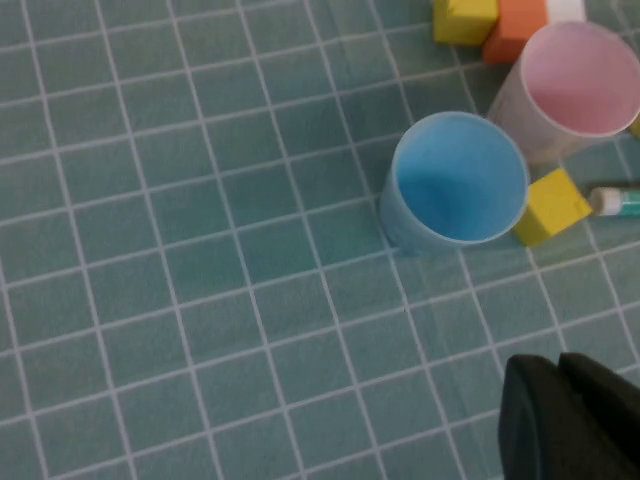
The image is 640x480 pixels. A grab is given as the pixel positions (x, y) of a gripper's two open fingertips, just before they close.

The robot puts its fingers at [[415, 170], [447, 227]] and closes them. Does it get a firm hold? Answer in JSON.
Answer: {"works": false, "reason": "misses"}

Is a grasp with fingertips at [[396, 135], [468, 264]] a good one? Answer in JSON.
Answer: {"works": true}

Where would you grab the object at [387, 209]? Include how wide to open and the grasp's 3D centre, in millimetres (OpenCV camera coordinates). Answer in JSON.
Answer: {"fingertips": [[390, 143], [506, 239]], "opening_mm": 90, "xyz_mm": [76, -34, 368]}

